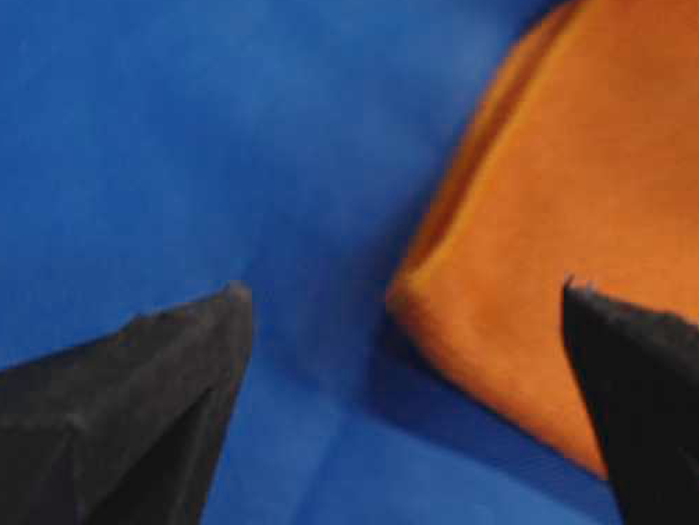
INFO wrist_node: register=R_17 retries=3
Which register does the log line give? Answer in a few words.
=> Register R_17
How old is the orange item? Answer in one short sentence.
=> I can't tell its age from the photo.
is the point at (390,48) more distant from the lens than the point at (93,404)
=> yes
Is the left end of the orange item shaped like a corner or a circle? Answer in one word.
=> Corner
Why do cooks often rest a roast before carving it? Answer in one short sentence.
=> Resting helps the meat keep more of its juices when it is cut.
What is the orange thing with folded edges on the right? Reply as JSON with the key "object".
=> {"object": "folded cloth"}
